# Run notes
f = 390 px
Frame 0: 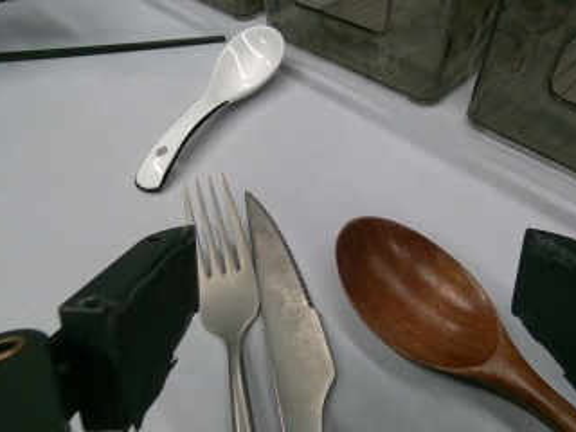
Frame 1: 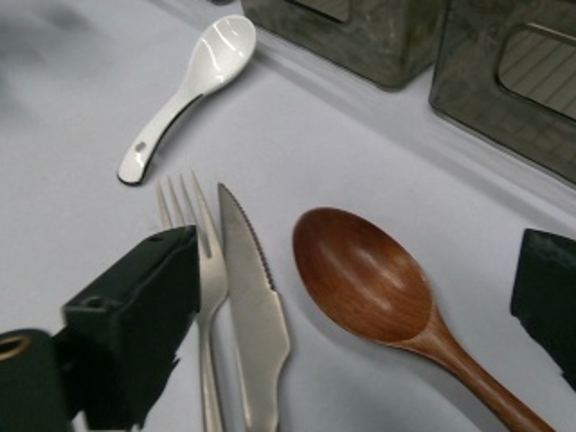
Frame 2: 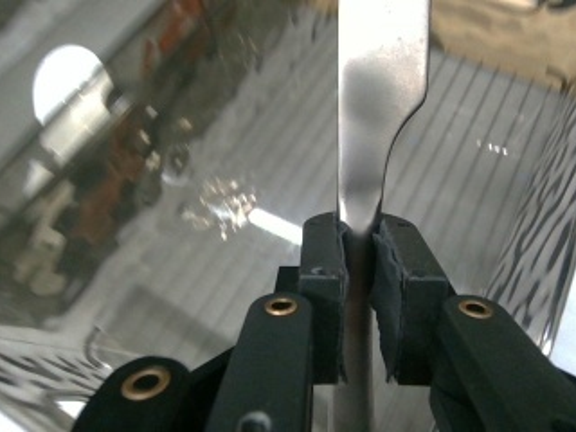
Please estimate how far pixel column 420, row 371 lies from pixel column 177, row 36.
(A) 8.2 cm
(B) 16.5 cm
(B) 16.5 cm
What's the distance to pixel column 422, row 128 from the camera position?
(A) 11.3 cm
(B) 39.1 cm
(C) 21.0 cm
(C) 21.0 cm
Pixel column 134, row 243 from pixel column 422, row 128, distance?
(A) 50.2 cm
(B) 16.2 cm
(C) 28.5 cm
(B) 16.2 cm
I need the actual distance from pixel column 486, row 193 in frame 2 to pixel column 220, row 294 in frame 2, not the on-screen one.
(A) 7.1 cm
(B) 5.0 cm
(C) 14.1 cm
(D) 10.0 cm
(C) 14.1 cm
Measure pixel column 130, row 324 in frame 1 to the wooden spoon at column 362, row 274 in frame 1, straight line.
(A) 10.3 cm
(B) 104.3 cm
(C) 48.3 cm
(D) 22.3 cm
(A) 10.3 cm
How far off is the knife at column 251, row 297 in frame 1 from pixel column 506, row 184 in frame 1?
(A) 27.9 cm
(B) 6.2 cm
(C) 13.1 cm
(C) 13.1 cm
